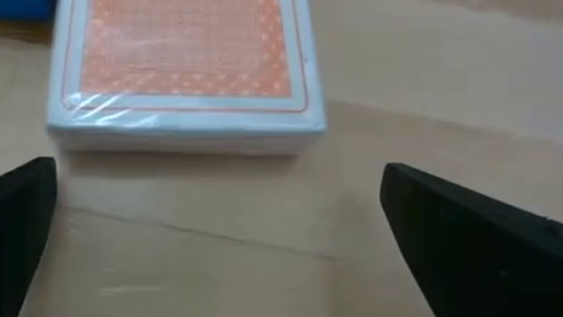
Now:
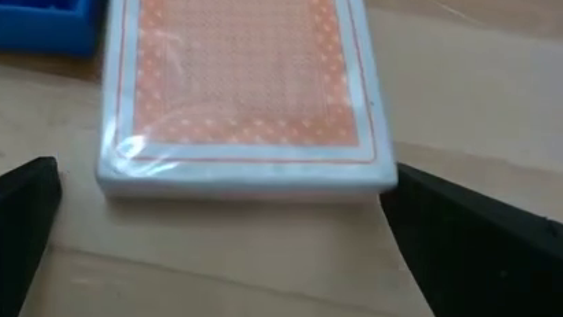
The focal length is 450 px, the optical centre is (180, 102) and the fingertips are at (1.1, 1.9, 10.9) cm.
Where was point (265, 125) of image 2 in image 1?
[205, 78]
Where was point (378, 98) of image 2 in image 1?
[313, 55]
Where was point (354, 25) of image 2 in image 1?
out of view
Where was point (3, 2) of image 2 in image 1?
out of view
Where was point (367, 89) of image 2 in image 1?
[302, 47]
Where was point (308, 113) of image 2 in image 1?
[246, 67]
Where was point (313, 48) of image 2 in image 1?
[253, 10]
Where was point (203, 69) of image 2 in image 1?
[148, 28]
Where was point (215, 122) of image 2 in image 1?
[158, 76]
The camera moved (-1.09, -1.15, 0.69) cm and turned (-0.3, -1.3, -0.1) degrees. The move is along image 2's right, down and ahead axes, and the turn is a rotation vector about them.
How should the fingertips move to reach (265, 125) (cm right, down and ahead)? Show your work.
Match in image 1: (205, 78)
Lens distortion: small
With the camera's turn undone = (205, 78) rotated by (0.3, 1.3, 0.1) degrees = (215, 76)
Shift in x = 215 − 265 = -50 px
Pixels from centre = 215 − 180 = 35 px
Depth = (focal length × move right − pixels from centre × move ahead) ÷ shift = (450 × (-1.09) − 35 × 0.69) ÷ (-50) = (-490.5 − 24.15) ÷ (-50) = -514.65 ÷ (-50) = 10.3 cm
Right of the camera = (x − centre x) × depth ÷ focal length = (265 − 180) × 10.3 ÷ 450 = 1.9 cm
Down from the camera = (y − centre y) × depth ÷ focal length = (125 − 102) × 10.3 ÷ 450 = 0.5 cm
From the fingertips = (right, down, depth) − fingertips = (1.9, 0.5, 10.3) − (1.1, 1.9, 10.9) = (0.8, -1.4, -0.6) cm
Between the fingers? maybe
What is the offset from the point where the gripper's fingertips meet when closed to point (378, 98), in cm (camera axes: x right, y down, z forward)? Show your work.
Match in image 1: (313, 55)
Lens distortion: small
With the camera's turn undone = (313, 55) rotated by (0.3, 1.3, 0.1) degrees = (324, 53)
Shift in x = 324 − 378 = -54 px
Pixels from centre = 324 − 180 = 144 px
Depth = (focal length × move right − pixels from centre × move ahead) ÷ shift = (450 × (-1.09) − 144 × 0.69) ÷ (-54) = (-490.5 − 99.36) ÷ (-54) = -589.86 ÷ (-54) = 10.9 cm
Right of the camera = (x − centre x) × depth ÷ focal length = (378 − 180) × 10.9 ÷ 450 = 4.8 cm
Down from the camera = (y − centre y) × depth ÷ focal length = (98 − 102) × 10.9 ÷ 450 = -0.1 cm
From the fingertips = (right, down, depth) − fingertips = (4.8, -0.1, 10.9) − (1.1, 1.9, 10.9) = (3.7, -2.0, 0.0) cm
Between the fingers? no
